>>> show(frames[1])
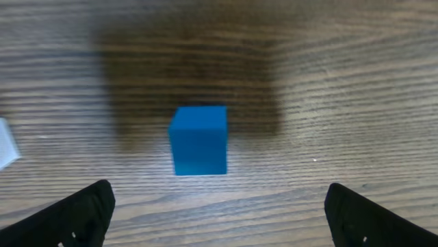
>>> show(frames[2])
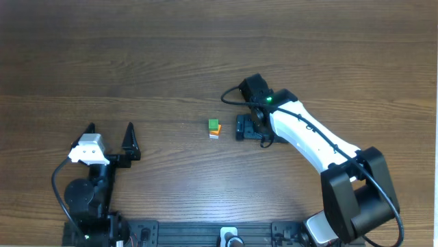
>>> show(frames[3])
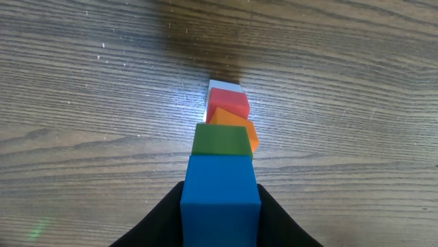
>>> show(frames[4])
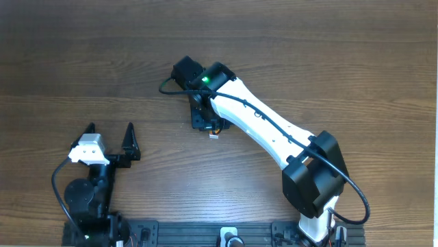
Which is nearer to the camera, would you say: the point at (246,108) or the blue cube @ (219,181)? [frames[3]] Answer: the blue cube @ (219,181)
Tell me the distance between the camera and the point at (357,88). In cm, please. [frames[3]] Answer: about 18.7 centimetres
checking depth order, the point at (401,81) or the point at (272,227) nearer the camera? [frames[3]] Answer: the point at (272,227)
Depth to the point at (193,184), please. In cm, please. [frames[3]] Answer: about 7.7 centimetres
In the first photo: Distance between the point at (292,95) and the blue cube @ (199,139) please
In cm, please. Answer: about 5.6 centimetres
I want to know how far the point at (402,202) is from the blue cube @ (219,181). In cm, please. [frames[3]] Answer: about 27.1 centimetres
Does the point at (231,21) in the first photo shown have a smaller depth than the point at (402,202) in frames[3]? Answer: yes
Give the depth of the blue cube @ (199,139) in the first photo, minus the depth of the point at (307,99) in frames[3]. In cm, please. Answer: -9.3 centimetres
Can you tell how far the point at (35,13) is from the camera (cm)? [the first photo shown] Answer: about 10.1 centimetres
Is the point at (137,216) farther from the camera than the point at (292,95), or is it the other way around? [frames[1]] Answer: the point at (137,216)
